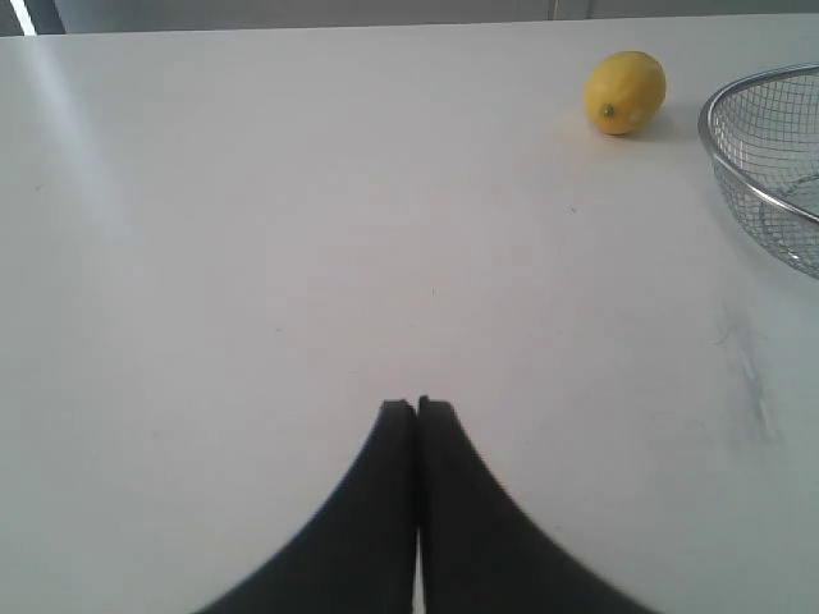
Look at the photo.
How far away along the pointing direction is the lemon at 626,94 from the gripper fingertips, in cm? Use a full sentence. For the fingertips to be even with the lemon at 626,94, the arm must advance 37.4 cm.
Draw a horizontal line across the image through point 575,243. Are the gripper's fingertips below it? Yes.
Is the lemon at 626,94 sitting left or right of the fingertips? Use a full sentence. With the gripper as reference, the lemon at 626,94 sits to the right.
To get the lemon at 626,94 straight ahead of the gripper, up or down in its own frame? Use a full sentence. To aim directly at the lemon at 626,94, the end effector must shift, in its own frame, up.
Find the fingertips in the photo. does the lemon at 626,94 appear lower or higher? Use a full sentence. The lemon at 626,94 is higher in the photo.
